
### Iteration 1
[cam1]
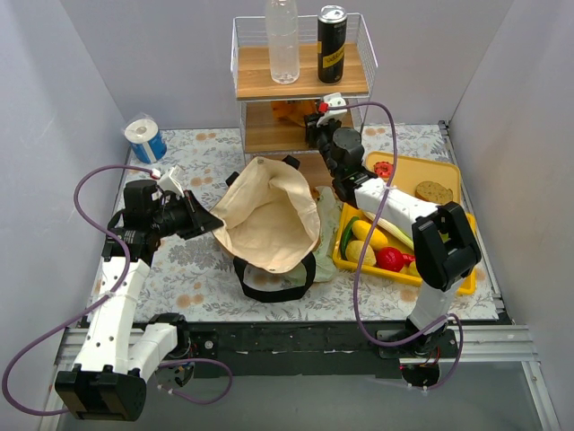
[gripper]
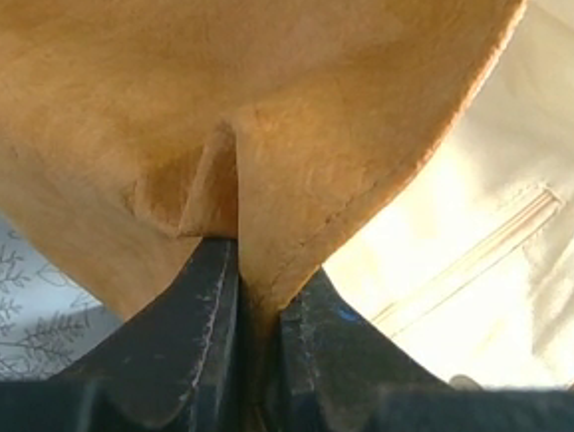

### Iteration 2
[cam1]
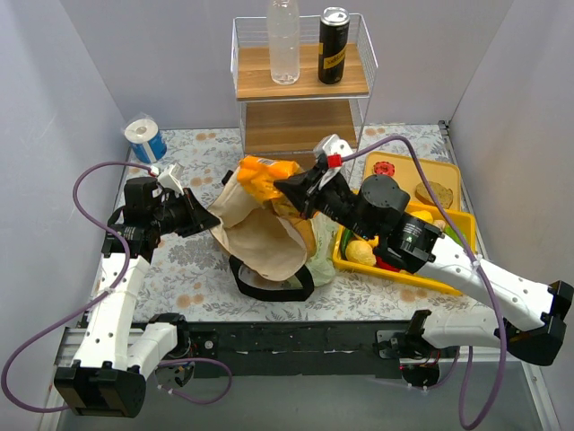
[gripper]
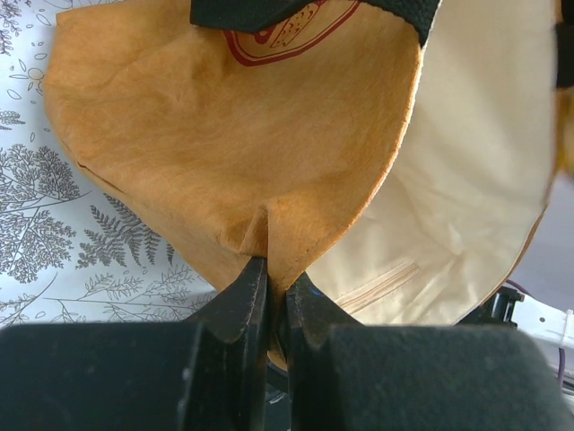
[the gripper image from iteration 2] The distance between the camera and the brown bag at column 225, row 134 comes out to 0.229 metres.
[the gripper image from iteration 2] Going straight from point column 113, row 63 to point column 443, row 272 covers 0.322 metres.
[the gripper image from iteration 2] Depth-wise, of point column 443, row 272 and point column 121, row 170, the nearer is point column 121, row 170.
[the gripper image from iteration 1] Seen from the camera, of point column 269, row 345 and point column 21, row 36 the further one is point column 21, row 36.
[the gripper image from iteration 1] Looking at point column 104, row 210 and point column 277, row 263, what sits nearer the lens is point column 277, row 263.
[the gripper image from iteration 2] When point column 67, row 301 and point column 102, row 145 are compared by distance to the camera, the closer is point column 102, row 145.
